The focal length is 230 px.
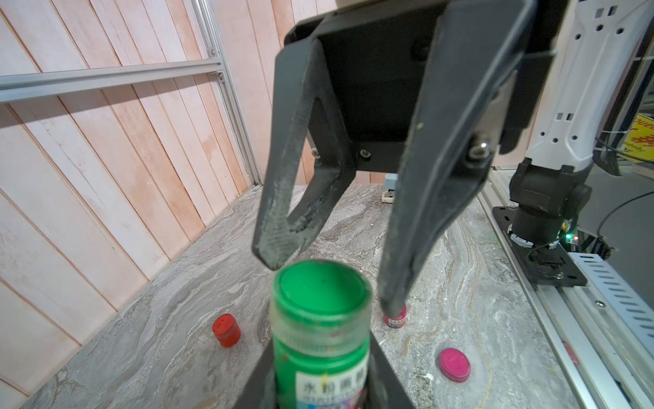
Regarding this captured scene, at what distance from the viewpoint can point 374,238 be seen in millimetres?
494

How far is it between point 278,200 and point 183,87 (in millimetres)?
674

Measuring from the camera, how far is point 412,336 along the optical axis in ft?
1.05

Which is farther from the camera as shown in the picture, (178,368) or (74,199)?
(74,199)

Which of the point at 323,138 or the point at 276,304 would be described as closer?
the point at 276,304

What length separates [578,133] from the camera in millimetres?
296

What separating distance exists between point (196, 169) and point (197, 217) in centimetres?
12.5

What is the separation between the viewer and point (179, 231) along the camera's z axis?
0.59 meters

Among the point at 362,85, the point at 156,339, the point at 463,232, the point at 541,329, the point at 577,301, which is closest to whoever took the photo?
the point at 362,85

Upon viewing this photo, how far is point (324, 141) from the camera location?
11.2cm

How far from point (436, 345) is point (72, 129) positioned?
66.7 centimetres

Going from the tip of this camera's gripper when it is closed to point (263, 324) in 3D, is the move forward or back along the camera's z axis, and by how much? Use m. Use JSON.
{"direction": "forward", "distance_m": 0.280}

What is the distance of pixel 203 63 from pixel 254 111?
0.579 feet

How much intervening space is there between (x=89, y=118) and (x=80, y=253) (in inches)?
9.02

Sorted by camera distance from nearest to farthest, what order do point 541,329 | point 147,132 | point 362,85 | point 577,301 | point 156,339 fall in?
point 362,85, point 541,329, point 577,301, point 156,339, point 147,132

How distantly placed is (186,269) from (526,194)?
66.0 centimetres

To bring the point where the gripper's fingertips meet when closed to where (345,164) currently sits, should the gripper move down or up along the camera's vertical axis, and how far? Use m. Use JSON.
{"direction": "up", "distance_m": 0.073}

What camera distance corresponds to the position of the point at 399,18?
75 mm

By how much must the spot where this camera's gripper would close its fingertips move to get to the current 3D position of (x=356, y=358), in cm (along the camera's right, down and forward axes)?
(1.0, -1.1, -3.0)

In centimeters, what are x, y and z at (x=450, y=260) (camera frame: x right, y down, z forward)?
(23.3, 8.6, 41.4)

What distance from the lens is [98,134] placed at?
43.1 centimetres

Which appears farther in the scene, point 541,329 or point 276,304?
point 541,329

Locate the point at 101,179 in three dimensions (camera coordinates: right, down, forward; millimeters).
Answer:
(-420, -54, 437)

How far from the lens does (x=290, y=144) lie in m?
0.08

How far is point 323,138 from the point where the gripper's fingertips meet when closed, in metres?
0.08

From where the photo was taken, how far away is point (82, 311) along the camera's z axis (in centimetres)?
41.1

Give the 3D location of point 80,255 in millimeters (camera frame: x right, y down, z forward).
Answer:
(-431, 76, 409)
